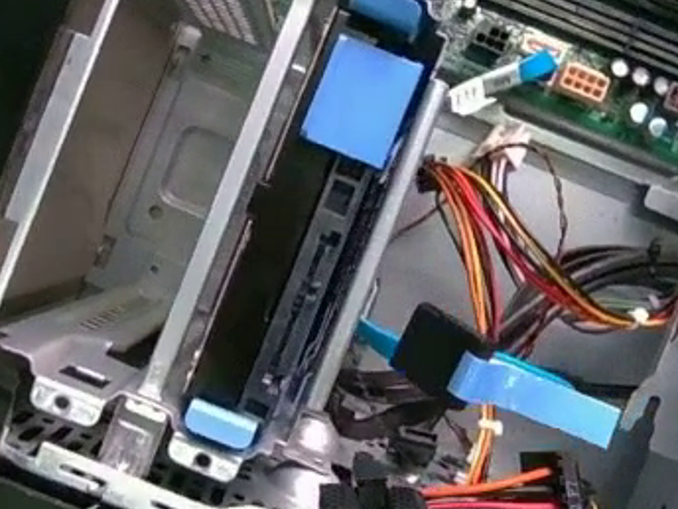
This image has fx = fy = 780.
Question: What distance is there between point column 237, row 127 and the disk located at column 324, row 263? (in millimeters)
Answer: 162 millimeters

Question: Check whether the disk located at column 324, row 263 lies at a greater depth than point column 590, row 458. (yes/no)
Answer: no

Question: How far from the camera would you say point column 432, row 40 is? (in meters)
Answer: 0.190 meters

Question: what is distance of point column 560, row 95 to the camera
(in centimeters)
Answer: 32.3 centimeters

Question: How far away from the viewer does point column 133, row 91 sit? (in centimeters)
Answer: 29.7 centimeters

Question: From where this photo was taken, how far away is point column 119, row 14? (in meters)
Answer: 0.246 meters

